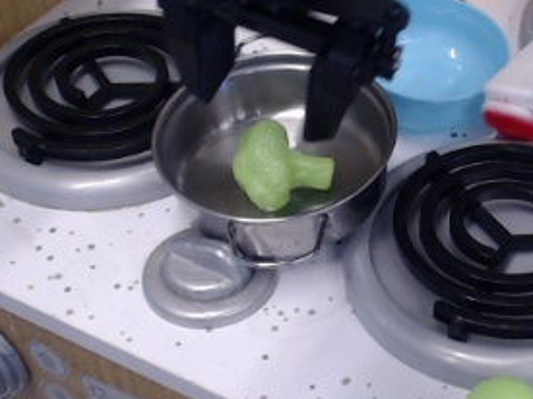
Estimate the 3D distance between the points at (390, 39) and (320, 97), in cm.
3.6
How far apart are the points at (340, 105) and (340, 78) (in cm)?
1.4
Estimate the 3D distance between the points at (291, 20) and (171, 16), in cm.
4.4
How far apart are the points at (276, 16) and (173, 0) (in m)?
0.037
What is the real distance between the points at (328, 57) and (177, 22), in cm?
5.9
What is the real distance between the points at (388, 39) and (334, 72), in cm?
2.3
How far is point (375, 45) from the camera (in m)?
0.423
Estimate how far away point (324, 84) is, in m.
0.426
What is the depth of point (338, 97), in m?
0.429
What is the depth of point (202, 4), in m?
0.426
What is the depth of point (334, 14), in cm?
40.6
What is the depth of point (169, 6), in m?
0.423
